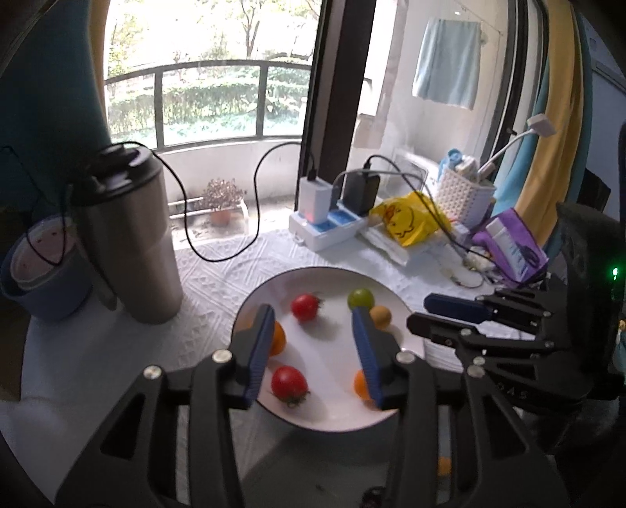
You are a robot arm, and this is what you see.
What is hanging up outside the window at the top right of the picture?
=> It is a light blue towel or cloth.
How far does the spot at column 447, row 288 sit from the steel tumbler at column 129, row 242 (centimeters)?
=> 37.6
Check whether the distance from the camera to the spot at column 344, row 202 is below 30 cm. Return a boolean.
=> False
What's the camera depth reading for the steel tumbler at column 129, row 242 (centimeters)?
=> 14.6
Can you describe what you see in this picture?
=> Robot gripper fingers reach over a white plate of small red, orange and green tomatoes on a cloth-covered table by a window, with a metal tumbler, a power strip and various items around it.
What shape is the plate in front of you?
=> Round
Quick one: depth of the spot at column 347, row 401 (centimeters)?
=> 17.5
